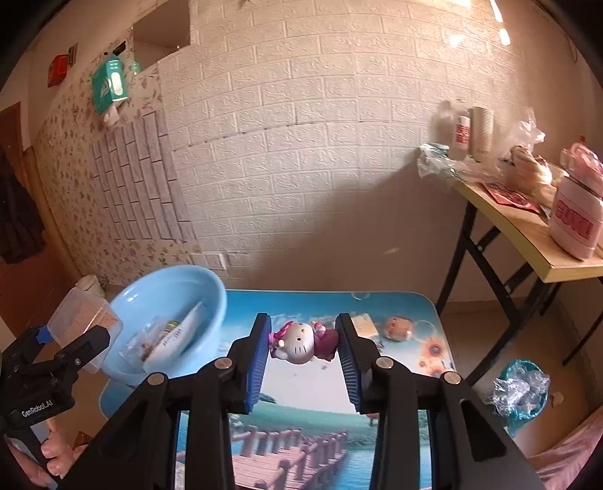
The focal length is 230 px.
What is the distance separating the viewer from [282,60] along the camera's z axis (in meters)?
0.505

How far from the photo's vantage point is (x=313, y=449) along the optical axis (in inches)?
8.15

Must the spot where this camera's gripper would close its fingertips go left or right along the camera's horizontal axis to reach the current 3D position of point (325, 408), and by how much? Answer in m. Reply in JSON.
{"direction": "right", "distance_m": 0.029}

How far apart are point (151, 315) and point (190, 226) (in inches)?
24.23

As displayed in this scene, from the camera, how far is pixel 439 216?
722 millimetres

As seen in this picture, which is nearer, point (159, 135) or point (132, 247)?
point (159, 135)

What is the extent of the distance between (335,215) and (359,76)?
0.486 metres

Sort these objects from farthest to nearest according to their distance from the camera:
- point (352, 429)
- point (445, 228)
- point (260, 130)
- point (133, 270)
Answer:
1. point (133, 270)
2. point (445, 228)
3. point (260, 130)
4. point (352, 429)

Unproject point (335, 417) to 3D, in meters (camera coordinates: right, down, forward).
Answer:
(0.043, 0.202, 0.242)

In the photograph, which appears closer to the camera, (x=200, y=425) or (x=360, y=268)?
(x=200, y=425)

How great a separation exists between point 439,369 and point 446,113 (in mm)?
716

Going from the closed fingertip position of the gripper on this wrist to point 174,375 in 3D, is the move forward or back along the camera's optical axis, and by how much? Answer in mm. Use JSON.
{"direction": "forward", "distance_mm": 84}

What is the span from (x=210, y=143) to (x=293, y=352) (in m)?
0.809

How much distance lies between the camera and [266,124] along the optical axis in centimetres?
63.9

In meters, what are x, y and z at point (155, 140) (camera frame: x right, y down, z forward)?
(-0.585, -0.474, 0.690)

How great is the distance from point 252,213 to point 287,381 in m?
0.662

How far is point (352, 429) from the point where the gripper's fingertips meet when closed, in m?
0.209

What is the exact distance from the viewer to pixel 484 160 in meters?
0.498

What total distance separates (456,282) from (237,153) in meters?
1.048

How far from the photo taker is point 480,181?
1.203ft

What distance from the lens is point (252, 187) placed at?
30.57 inches

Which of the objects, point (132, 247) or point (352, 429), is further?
point (132, 247)

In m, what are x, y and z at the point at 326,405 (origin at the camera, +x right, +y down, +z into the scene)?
(0.032, 0.193, 0.259)

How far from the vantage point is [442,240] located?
30.36 inches

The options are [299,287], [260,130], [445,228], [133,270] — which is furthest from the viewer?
[133,270]

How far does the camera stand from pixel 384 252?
2.785 ft

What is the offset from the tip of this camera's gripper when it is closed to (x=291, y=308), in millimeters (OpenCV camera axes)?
(-20, 56, 291)
